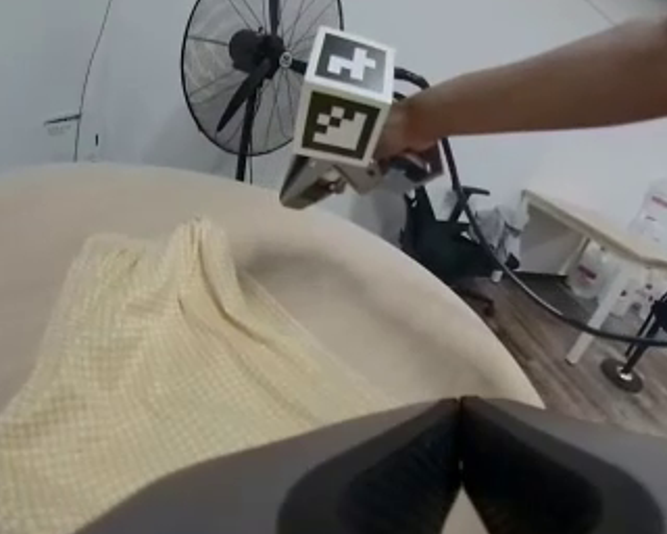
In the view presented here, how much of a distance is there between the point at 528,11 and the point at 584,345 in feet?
6.410

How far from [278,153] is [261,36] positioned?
1.973ft

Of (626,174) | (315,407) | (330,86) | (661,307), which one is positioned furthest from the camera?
(626,174)

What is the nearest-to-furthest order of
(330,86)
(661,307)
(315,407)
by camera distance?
(330,86) → (315,407) → (661,307)

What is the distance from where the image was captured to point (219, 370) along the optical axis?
0.248m

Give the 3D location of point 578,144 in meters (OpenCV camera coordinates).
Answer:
(1.630, -0.864, 1.610)

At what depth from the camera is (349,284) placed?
15.85 inches

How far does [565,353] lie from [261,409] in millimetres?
1887

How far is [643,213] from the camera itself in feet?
6.050

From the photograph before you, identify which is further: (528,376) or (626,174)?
(626,174)

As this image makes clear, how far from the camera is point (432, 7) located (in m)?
1.211

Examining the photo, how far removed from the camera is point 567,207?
63.49 inches

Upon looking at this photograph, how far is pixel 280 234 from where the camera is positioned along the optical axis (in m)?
0.488

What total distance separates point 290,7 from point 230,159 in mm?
760

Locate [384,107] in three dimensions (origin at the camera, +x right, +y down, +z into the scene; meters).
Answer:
(0.030, -0.111, 0.203)

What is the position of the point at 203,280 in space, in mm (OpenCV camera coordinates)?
(-130, 14, 325)

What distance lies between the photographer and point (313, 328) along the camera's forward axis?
32.1 centimetres

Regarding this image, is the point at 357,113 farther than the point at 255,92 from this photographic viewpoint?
No

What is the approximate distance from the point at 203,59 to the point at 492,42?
4.642 ft

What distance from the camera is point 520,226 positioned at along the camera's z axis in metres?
1.123

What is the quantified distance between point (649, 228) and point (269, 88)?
3050mm

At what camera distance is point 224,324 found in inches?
11.43

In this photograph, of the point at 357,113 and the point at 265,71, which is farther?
the point at 265,71
